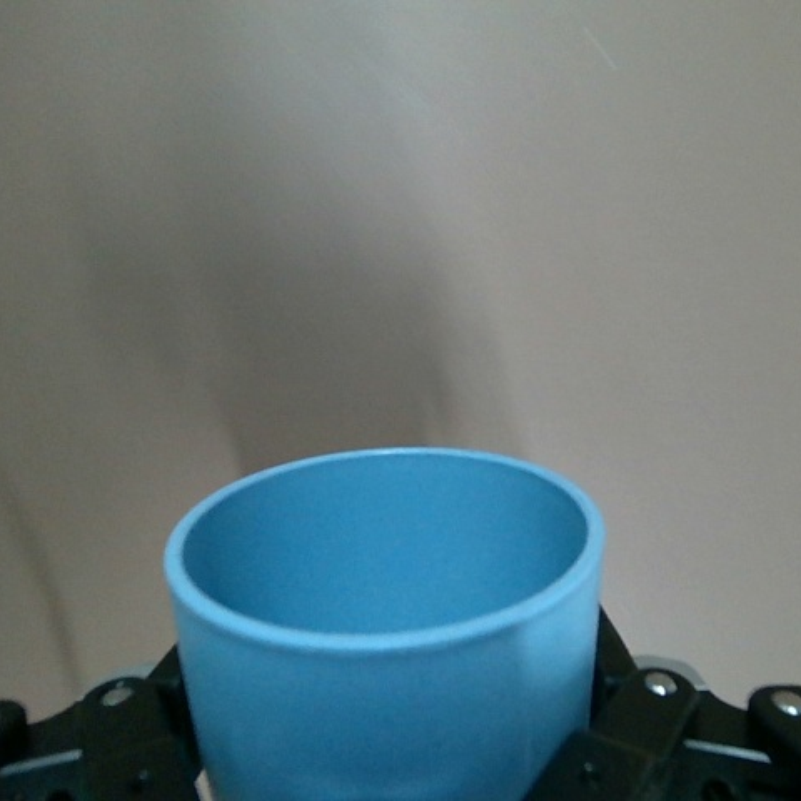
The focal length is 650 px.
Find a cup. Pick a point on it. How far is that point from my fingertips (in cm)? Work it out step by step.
Where the fingertips would meet: at (408, 638), depth ≈ 16.4 cm
Cup: at (386, 609), depth ≈ 14.9 cm
Forward = object depth − fingertip depth = 14.9 − 16.4 = -1.5 cm
Right of the fingertips ≈ -0.4 cm
Down from the fingertips ≈ -1.2 cm
Total distance = √(forward² + right² + down²) = √((-1.5)² + (-0.4)² + (-1.2)²) = 2.0 cm
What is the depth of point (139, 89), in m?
0.237
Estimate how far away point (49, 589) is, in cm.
23.1
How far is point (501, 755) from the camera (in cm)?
9.1
